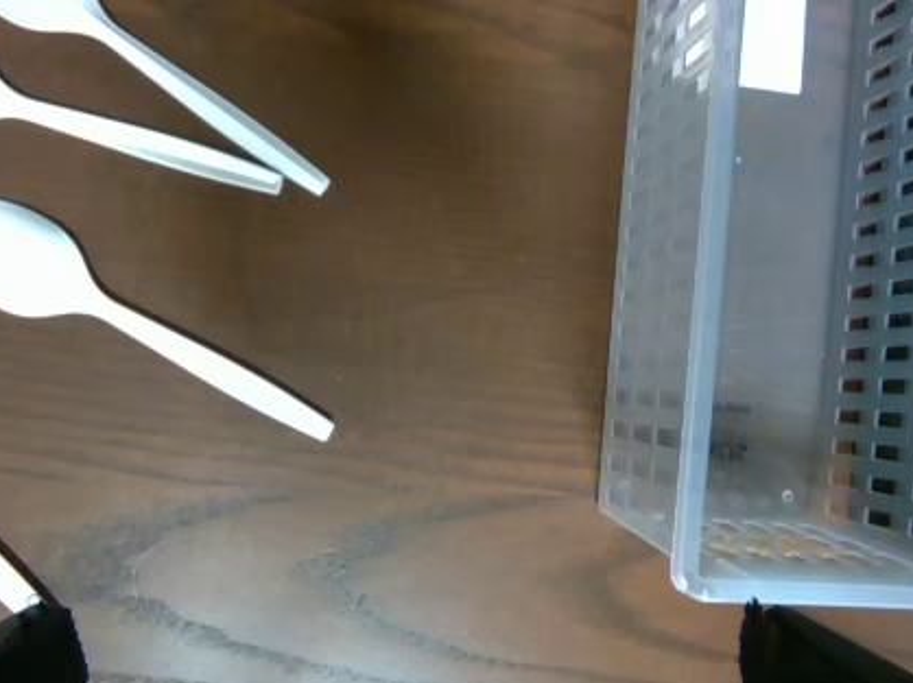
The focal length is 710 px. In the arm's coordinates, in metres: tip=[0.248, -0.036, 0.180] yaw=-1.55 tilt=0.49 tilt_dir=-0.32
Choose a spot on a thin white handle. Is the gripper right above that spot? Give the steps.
Thin white handle: at (195, 358)
Going straight down, the gripper lands at: (317, 478)
Gap right in the image: about -0.047 m
Gap up in the image: about 0.047 m
Image right, in the arm's axes = (cos(yaw), sin(yaw)) = (cos(-1.55), sin(-1.55)) = (0.021, -1.000)
Image up, in the arm's axes = (-sin(yaw), cos(yaw)) = (1.000, 0.021)
Move = gap right * image right + gap up * image up = -0.047 * (0.021, -1.000) + 0.047 * (1.000, 0.021) = (0.046, 0.048) m
Goal = tip + move = (0.248, -0.036) + (0.046, 0.048) = (0.294, 0.012) m
Distance to move = sqrt(0.046^2 + 0.048^2) = 0.066 m
Lined up (within 0.02 m)? 0.066 >= 0.02, so no
